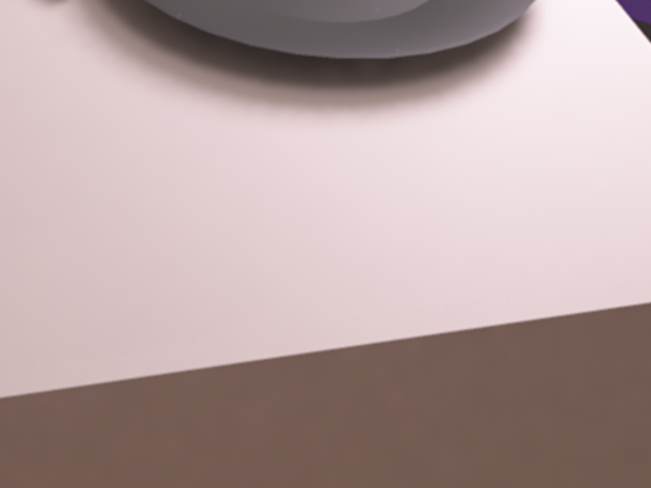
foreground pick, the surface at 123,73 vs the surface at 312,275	the surface at 312,275
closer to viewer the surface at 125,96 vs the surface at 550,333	the surface at 550,333
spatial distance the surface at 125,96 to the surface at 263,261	3 inches
